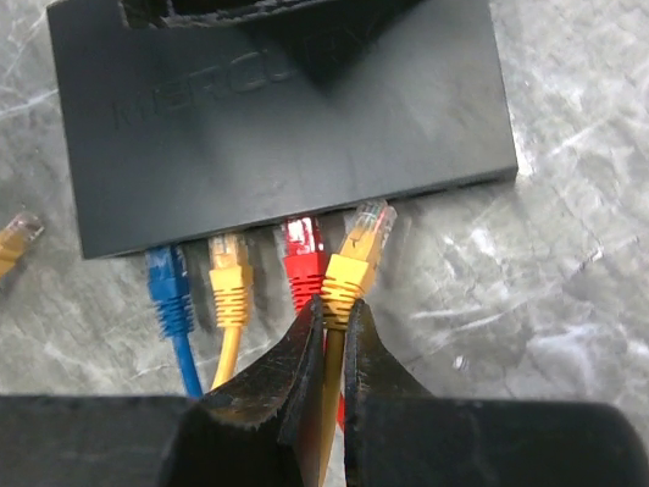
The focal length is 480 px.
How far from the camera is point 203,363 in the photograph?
20.0 cm

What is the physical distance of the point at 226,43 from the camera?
0.537 feet

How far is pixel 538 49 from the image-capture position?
6.04 inches

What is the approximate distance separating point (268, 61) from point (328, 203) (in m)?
0.051

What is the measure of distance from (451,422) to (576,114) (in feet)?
0.487

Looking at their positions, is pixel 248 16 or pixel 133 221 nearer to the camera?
pixel 248 16

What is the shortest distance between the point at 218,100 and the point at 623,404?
0.167 m

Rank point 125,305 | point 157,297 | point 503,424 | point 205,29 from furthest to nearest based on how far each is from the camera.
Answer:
point 125,305, point 157,297, point 205,29, point 503,424

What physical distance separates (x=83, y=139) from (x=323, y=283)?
0.111 m

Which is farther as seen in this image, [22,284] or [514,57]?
[22,284]

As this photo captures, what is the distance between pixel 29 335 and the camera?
234mm

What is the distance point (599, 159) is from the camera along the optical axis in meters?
0.148

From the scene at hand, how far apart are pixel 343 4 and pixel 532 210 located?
0.090 m

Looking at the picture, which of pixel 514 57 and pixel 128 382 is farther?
pixel 128 382

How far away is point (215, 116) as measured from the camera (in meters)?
0.167

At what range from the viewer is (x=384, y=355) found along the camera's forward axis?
9.7 cm

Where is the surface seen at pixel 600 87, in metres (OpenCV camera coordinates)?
(0.088, -0.050, 0.147)

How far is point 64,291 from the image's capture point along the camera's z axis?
8.88 inches

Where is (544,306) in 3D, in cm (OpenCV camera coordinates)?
(7.3, 2.1, 15.4)

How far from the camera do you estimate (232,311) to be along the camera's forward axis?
0.176m

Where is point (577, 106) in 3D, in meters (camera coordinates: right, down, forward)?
(0.082, -0.044, 0.150)

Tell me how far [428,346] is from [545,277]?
0.046m

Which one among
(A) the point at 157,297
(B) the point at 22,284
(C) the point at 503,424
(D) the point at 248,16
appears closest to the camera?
(C) the point at 503,424
